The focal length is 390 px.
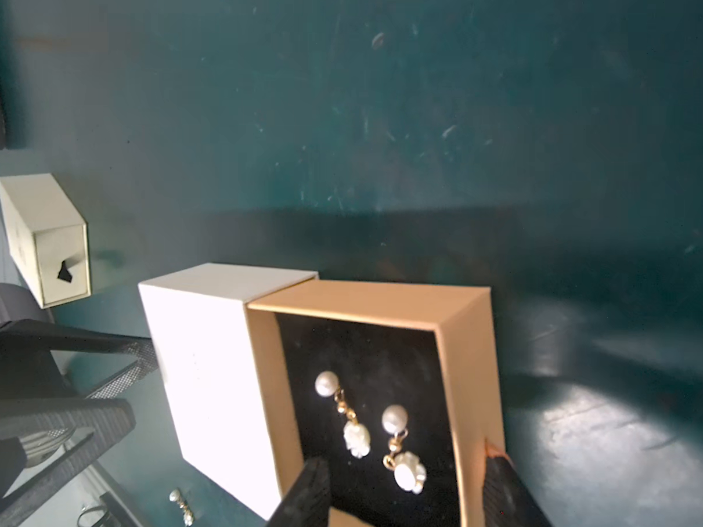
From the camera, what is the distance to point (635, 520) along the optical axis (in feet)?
0.328

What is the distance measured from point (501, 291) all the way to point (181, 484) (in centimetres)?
33.9

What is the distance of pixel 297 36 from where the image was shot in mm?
150

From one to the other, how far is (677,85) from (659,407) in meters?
0.071

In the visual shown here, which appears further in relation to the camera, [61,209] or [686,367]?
[61,209]

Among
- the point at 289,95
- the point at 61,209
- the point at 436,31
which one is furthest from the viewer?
the point at 61,209

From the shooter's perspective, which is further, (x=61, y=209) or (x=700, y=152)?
(x=61, y=209)

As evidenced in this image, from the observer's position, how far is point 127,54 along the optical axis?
0.810 feet

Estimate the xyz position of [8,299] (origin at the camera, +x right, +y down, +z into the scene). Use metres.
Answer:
(-0.402, 0.040, 0.507)

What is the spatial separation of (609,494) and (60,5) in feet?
1.362

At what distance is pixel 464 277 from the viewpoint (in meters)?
0.121

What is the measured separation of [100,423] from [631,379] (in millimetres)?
228

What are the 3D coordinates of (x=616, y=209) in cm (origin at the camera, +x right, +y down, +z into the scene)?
(6.5, -1.2, 8.9)

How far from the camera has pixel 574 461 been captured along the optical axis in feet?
0.355

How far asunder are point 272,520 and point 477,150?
10.0 cm

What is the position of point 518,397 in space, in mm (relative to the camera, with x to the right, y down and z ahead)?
(52, 38, 116)

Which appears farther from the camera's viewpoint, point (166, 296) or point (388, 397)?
point (166, 296)

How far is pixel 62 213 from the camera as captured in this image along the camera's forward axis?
366 millimetres

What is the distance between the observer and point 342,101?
14.2 cm

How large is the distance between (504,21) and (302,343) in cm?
12.0

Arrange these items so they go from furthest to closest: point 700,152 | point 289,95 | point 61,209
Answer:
point 61,209, point 289,95, point 700,152

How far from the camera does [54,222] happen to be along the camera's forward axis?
35.4 cm

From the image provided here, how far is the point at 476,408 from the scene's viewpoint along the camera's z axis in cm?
10.3
